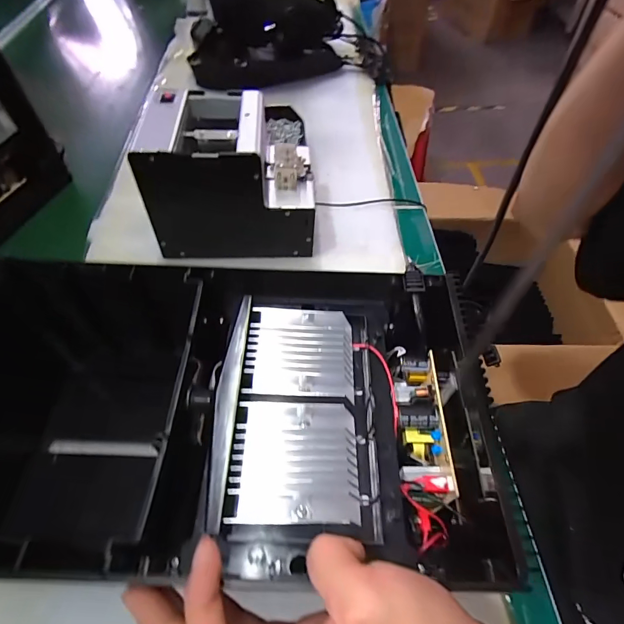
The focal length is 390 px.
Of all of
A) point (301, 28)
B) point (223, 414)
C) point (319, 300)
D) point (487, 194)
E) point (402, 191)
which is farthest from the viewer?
point (487, 194)

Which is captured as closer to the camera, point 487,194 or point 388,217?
point 388,217

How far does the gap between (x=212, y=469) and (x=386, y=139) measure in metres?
0.598

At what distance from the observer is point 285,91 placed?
2.350 ft

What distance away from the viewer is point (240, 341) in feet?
0.859

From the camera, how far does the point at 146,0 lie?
1.310 metres

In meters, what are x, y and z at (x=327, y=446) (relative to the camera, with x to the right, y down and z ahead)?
(0.009, 0.083, 0.244)

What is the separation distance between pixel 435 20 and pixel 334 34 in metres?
2.043

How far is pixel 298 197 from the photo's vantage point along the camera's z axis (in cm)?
43.4

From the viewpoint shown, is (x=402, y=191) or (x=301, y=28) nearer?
(x=402, y=191)

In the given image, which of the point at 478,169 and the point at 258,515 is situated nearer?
the point at 258,515

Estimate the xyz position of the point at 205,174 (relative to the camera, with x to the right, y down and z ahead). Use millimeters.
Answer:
(-104, -135, 386)

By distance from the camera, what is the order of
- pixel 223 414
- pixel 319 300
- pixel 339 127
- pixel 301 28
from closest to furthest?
pixel 223 414 < pixel 319 300 < pixel 339 127 < pixel 301 28

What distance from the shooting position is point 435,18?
2301 mm

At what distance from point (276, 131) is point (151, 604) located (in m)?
0.560

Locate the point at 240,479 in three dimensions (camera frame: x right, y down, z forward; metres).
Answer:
(-0.040, 0.093, 0.220)

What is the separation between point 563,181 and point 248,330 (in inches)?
8.72

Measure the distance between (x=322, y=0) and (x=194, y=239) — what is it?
1.896ft

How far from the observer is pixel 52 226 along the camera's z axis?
2.025ft

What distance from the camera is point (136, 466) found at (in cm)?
32.3

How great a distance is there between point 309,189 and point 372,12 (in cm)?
194.7

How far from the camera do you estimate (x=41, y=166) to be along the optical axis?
1.844 ft

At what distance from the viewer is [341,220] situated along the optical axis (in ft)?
1.715
